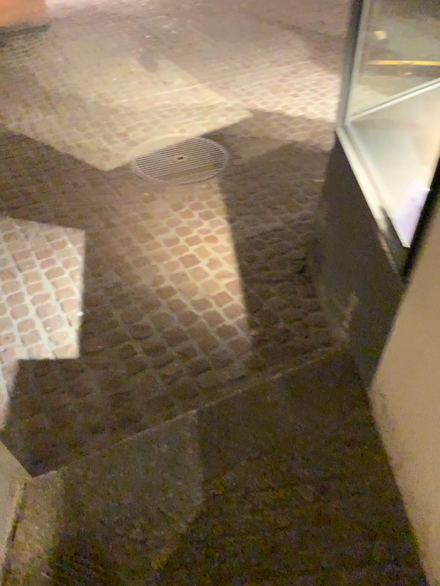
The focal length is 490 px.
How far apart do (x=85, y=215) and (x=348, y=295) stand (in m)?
1.69

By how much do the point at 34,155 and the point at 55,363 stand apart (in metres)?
1.97

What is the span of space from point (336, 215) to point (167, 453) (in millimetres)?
1253

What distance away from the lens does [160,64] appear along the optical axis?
4879mm

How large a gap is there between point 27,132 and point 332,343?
2.90 m

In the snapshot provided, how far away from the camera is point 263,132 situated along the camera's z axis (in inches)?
151

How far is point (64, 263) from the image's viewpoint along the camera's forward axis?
8.66ft

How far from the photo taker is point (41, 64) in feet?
15.6

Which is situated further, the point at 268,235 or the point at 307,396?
the point at 268,235

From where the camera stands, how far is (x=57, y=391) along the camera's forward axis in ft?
6.69

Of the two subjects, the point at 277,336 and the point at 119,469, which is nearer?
the point at 119,469

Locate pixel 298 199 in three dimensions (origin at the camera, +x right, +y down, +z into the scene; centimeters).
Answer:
(51, -56, 312)

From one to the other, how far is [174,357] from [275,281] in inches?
27.8

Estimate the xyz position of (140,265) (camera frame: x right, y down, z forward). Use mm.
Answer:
(-429, -116, 2627)

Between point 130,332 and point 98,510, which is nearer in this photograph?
point 98,510

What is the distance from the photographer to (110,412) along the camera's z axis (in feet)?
6.46

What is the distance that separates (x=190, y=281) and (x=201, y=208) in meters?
0.68

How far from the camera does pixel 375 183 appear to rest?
1752 millimetres

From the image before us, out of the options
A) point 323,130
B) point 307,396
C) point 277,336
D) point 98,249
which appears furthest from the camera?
point 323,130

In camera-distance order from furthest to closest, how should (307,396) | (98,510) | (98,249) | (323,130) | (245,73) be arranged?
(245,73) > (323,130) > (98,249) > (307,396) > (98,510)

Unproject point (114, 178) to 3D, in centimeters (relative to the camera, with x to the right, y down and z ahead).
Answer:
(-71, -73, 328)

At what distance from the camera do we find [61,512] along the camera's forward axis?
5.20 ft

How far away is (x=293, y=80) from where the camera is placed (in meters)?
4.62
